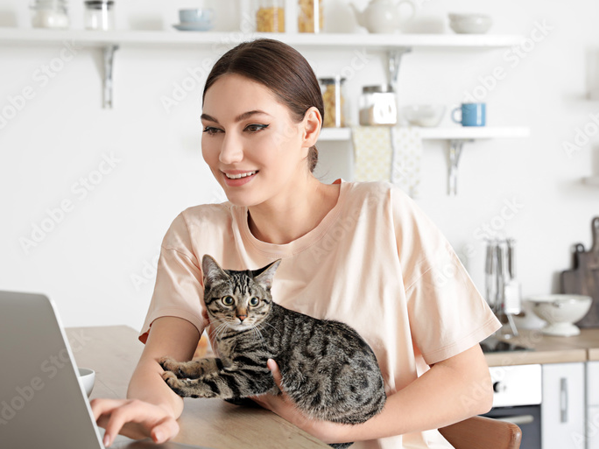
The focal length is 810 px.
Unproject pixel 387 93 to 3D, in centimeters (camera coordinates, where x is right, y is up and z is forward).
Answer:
(32, 48, 299)

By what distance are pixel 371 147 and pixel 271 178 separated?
1.62 meters

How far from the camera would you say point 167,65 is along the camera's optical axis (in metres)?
2.97

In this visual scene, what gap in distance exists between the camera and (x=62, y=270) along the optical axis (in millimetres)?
2888

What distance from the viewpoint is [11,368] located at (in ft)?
2.68

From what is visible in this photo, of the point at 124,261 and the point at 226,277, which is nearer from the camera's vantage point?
the point at 226,277

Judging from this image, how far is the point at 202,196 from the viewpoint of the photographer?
3.01 meters

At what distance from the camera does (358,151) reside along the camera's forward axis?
2.91 m

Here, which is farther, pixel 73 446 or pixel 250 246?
pixel 250 246

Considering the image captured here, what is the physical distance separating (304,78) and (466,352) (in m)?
0.54

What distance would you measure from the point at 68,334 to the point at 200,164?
1033 millimetres

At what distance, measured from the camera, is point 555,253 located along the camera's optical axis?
11.0 ft

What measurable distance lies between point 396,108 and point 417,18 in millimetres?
434

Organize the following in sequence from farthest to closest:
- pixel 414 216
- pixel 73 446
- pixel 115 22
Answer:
pixel 115 22 > pixel 414 216 > pixel 73 446

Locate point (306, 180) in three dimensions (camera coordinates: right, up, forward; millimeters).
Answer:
(12, 80, 1472)

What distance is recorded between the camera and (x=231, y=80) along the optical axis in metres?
1.36

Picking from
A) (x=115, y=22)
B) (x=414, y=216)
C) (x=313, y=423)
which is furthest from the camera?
(x=115, y=22)

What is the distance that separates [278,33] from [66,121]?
0.82 metres

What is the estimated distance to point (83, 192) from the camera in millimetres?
2899

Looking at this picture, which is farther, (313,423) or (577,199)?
(577,199)

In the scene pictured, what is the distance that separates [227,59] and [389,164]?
1.61 m

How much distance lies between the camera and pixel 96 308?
2927 millimetres

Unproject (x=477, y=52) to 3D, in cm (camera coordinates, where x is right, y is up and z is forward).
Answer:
(70, 68, 324)
